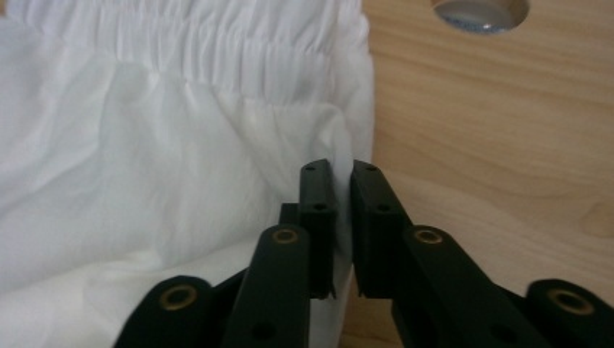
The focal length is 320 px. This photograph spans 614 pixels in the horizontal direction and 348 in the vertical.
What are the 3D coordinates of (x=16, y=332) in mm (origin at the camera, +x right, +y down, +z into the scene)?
(-89, 49, 96)

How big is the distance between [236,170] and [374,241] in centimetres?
6.7

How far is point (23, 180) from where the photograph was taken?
13.9 centimetres

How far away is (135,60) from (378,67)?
12.8 cm

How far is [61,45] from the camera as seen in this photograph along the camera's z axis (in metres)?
0.178

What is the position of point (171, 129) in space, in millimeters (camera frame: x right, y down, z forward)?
(-61, -20, 141)

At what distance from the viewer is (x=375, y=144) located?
0.134m

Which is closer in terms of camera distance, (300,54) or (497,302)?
(497,302)

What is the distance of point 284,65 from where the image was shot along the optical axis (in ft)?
0.493

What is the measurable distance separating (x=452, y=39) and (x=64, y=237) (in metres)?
0.196

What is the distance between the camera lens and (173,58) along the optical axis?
164 mm

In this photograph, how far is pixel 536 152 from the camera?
131mm

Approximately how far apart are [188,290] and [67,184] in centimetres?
11.0

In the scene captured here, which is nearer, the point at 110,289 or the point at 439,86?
the point at 110,289

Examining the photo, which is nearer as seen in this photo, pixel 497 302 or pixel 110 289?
pixel 497 302

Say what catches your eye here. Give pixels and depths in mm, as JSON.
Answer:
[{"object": "elastic waistband", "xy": [217, 44], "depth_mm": 162}]

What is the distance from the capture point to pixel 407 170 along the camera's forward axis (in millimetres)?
133

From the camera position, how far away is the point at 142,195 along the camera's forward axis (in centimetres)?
12.5
